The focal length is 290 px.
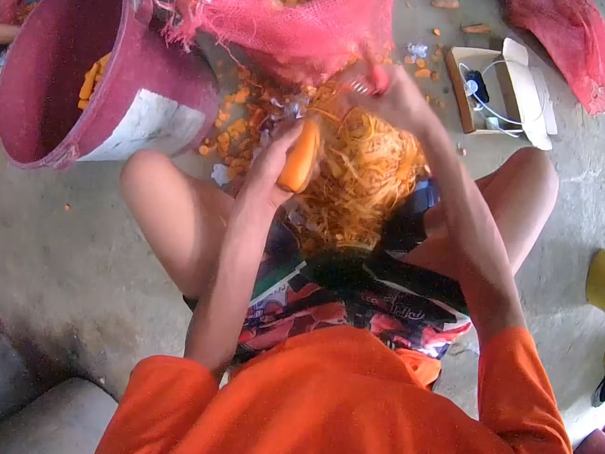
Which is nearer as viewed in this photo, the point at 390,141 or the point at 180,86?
the point at 180,86

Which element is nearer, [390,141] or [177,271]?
[177,271]

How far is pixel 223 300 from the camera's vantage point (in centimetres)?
37.1

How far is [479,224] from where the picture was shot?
0.32m

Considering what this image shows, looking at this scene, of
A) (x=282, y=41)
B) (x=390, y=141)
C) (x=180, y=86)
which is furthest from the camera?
(x=390, y=141)

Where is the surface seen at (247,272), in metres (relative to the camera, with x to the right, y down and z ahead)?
(-0.075, 0.063, 0.391)

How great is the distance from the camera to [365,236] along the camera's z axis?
790 millimetres

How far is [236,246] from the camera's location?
0.38 meters

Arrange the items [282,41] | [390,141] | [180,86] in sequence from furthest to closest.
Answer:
1. [390,141]
2. [180,86]
3. [282,41]

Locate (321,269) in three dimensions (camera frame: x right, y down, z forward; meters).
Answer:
(0.034, 0.075, 0.517)

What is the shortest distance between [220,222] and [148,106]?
0.28 metres

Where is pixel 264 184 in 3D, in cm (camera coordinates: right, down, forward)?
(-5.2, -5.8, 39.2)

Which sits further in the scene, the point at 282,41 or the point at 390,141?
the point at 390,141

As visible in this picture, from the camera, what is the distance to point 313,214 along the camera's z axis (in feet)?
2.61

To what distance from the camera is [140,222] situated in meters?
0.40

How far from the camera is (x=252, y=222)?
1.283ft

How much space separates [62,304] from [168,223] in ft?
3.77

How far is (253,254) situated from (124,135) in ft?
1.17

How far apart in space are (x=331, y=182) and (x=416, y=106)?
1.239 ft

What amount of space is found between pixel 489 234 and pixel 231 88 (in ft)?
2.56

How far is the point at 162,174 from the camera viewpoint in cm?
39.3

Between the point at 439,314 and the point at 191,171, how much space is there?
0.76 meters

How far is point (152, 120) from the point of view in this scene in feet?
1.68
